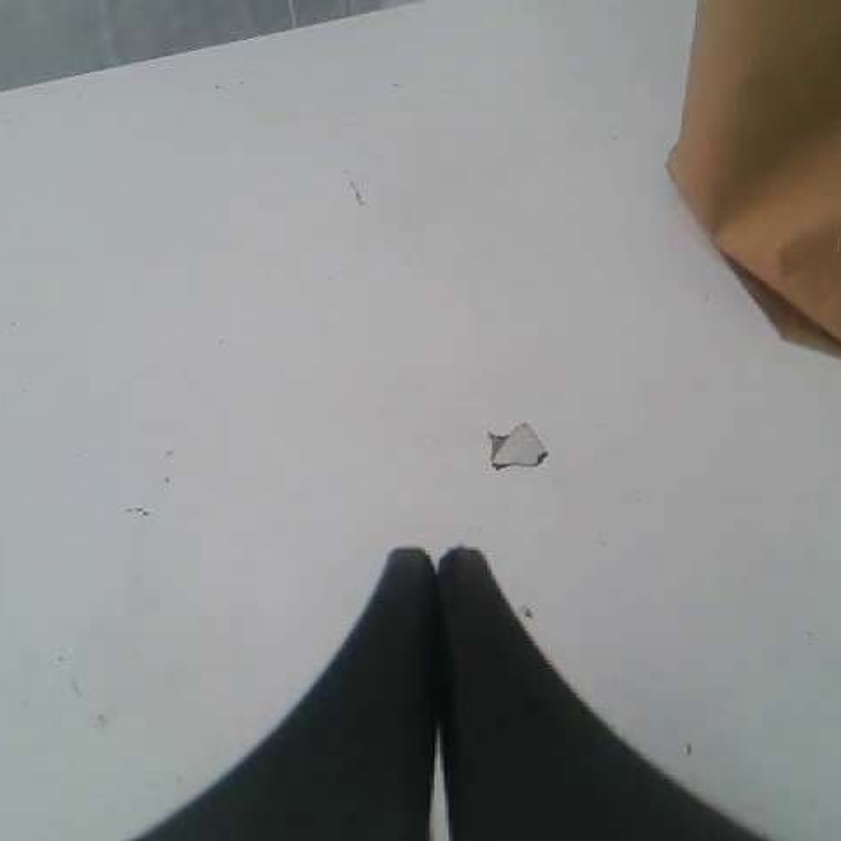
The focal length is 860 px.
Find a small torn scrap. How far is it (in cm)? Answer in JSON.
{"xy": [517, 447], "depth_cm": 31.9}
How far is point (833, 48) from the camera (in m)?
0.274
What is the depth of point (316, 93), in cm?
57.2
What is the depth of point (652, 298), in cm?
37.6
